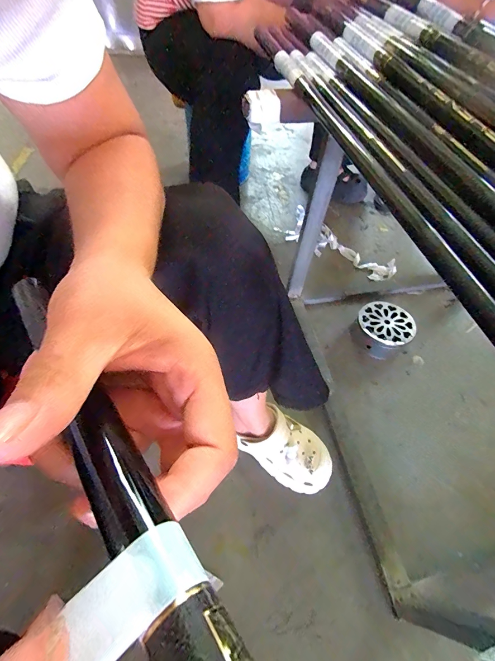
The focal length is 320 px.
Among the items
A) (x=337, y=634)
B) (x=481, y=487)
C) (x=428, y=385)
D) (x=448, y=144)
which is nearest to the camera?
(x=448, y=144)

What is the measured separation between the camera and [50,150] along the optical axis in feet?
0.90

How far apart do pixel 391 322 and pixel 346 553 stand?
49.6 cm

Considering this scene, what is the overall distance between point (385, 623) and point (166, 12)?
1282 mm

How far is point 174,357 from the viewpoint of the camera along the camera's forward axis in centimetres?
13.1

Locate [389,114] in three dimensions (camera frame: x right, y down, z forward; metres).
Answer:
(0.147, -0.224, 0.332)

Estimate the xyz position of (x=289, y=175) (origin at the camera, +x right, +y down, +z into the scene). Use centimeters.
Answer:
(15.6, -57.9, 119.6)

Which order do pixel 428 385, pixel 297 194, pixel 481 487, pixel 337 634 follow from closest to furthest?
pixel 337 634
pixel 481 487
pixel 428 385
pixel 297 194

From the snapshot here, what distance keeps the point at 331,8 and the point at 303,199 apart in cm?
69.2

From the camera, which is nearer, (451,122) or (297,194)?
(451,122)

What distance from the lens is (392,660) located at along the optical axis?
1.600 ft

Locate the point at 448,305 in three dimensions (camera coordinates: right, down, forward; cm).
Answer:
(54.1, -6.8, 85.9)

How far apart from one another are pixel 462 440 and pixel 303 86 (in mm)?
728

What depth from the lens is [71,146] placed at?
268 millimetres

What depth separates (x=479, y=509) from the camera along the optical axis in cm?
62.0

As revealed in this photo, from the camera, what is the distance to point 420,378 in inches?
29.78

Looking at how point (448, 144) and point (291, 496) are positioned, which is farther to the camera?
point (291, 496)

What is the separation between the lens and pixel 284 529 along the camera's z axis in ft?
1.91

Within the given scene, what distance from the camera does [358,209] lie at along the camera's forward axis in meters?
1.10

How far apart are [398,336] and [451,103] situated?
530 millimetres

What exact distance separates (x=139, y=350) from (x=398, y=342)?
730 mm

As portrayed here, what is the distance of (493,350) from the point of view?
0.78 metres
